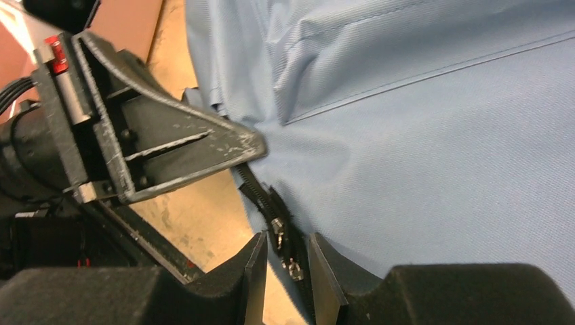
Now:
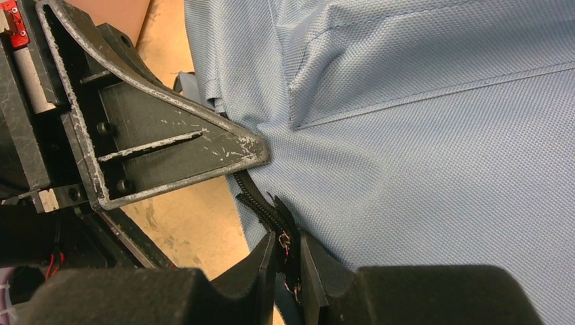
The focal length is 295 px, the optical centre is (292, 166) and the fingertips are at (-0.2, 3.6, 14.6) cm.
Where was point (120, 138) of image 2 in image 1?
[140, 142]
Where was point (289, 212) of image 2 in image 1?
[281, 199]
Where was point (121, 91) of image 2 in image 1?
[140, 102]
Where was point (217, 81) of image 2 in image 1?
[219, 89]
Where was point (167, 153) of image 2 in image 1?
[180, 152]
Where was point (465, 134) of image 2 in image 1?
[424, 117]
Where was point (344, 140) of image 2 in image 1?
[324, 130]
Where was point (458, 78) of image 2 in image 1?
[417, 69]
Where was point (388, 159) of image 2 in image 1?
[360, 143]
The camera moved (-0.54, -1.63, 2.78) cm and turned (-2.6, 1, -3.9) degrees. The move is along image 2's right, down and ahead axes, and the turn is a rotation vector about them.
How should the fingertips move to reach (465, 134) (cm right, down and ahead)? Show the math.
Match in image 1: (424, 117)
Lens distortion: small
Without the rotation = (424, 117) rotated by (2.6, -1, 3.9) degrees = (422, 113)
Parallax in x = 422 - 465 = -43 px
Pixels from centre = 422 - 292 = 130 px
Depth = (focal length * move right - pixels from centre * move ahead) / parallax = (295 * (-0.54) - 130 * 2.78) / (-43) = (-159.3 - 361.4) / (-43) = -520.7 / (-43) = 12.1 cm
Right of the camera = (x - centre x) * depth / focal length = (465 - 292) * 12.1 / 295 = 7.1 cm
Down from the camera = (y - centre y) * depth / focal length = (134 - 166) * 12.1 / 295 = -1.3 cm
Offset = (right, down, depth) - fingertips = (7.1, -1.3, 12.1) - (-0.2, 3.6, 14.6) = (7.3, -4.9, -2.5) cm
Between the fingers? no
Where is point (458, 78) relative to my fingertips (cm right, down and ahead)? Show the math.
Match in image 1: (417, 69)
Lens distortion: small
Without the rotation = (417, 69) rotated by (2.6, -1, 3.9) degrees = (420, 63)
Parallax in x = 420 - 458 = -38 px
Pixels from centre = 420 - 292 = 128 px
Depth = (focal length * move right - pixels from centre * move ahead) / parallax = (295 * (-0.54) - 128 * 2.78) / (-38) = (-159.3 - 355.84) / (-38) = -515.14 / (-38) = 13.6 cm
Right of the camera = (x - centre x) * depth / focal length = (458 - 292) * 13.6 / 295 = 7.7 cm
Down from the camera = (y - centre y) * depth / focal length = (78 - 166) * 13.6 / 295 = -4.1 cm
Offset = (right, down, depth) - fingertips = (7.7, -4.1, 13.6) - (-0.2, 3.6, 14.6) = (7.9, -7.7, -1.0) cm
Between the fingers? no
